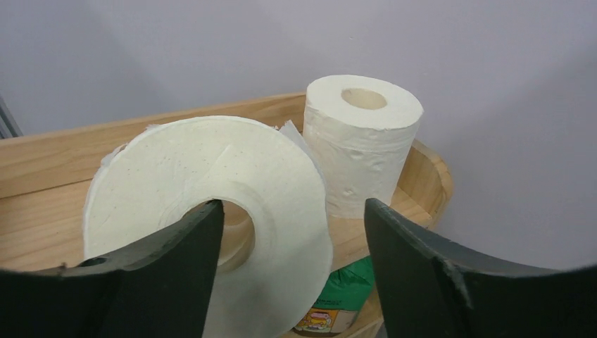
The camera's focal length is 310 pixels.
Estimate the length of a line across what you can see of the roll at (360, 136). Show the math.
Actual size: about 13.6 cm
Endpoints: (352, 218), (367, 78)
Size in pixels = sqrt((367 - 352)^2 + (218 - 78)^2) = 141 px
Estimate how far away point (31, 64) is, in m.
0.563
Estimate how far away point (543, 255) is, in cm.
53.6
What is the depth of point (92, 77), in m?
0.549
